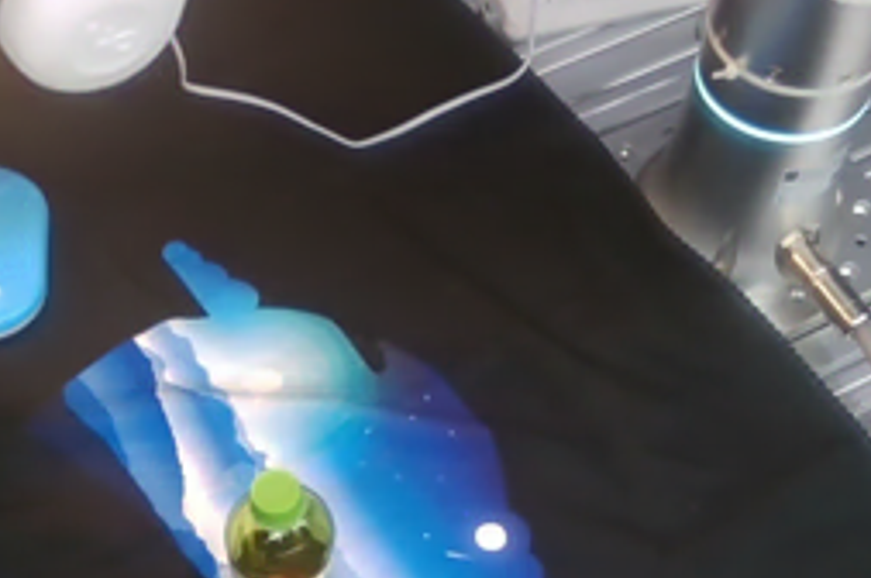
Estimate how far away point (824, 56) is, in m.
1.015
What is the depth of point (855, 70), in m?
1.035
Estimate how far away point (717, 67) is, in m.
1.072
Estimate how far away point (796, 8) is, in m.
0.987
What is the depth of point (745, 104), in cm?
107.1
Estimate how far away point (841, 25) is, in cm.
99.2
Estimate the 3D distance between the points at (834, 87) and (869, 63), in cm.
2.6
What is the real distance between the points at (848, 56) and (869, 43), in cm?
1.5
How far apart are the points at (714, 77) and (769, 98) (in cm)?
4.5
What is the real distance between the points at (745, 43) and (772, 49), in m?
0.021
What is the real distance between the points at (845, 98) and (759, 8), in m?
0.096
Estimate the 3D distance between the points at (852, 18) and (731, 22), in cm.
8.1
